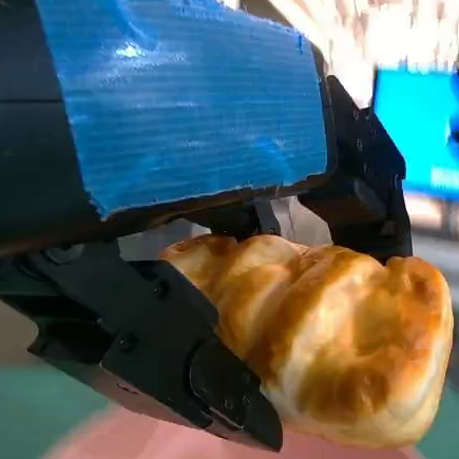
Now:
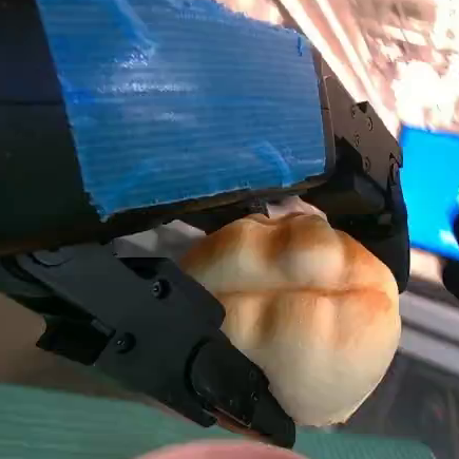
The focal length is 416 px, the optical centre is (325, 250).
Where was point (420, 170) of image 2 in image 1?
[402, 113]
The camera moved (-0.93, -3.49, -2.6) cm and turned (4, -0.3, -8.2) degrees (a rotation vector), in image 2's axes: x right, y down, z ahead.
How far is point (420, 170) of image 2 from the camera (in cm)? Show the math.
Same point in image 1: (402, 113)
Lens distortion: small
Without the rotation = (402, 113) rotated by (-4, 0.3, 8.2) degrees = (419, 156)
Parallax in y = 156 - 170 = -14 px
Pixels from centre = 156 - 250 = -94 px
Depth = (focal length * move down - pixels from centre * move ahead) / parallax = (416 * (-3.49) - (-94) * (-2.6)) / (-14) = (-1451.84 - 244.4) / (-14) = -1696.24 / (-14) = 121.2 cm
